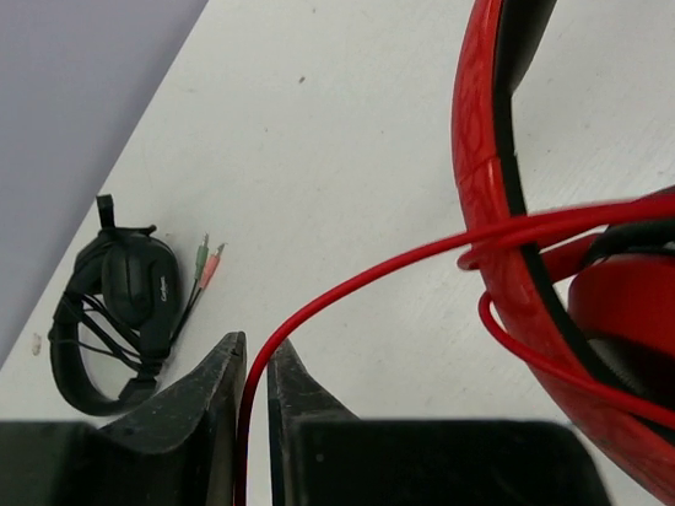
Query: How far is the headphones @ column 125, row 265 from the end effector fingertips? Tell me briefly.
Result: roughly 31.4 centimetres
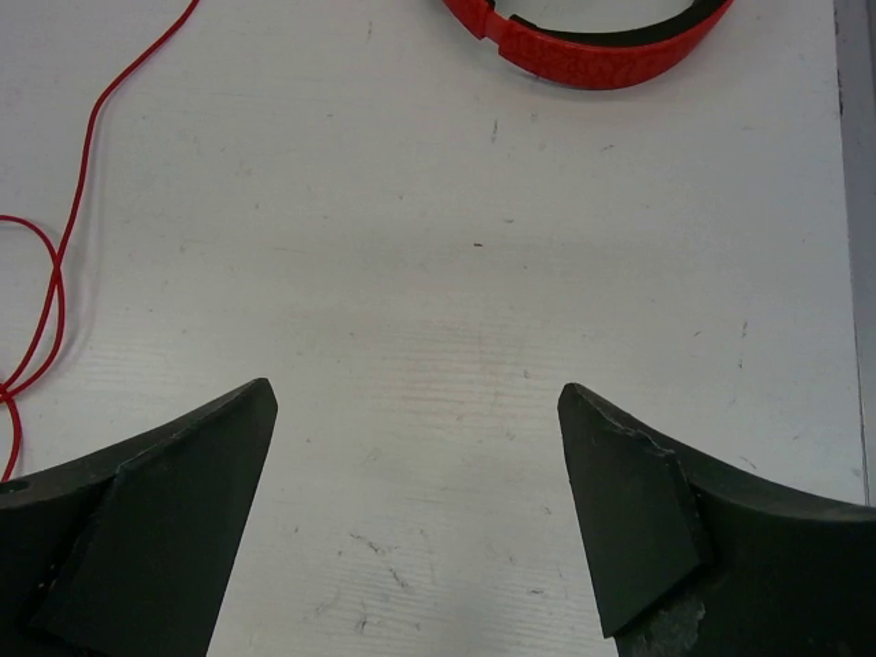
Query: How far is the glossy red headband @ column 589, row 60 from the end effector fingertips? Tell me briefly.
Result: roughly 22.0 centimetres
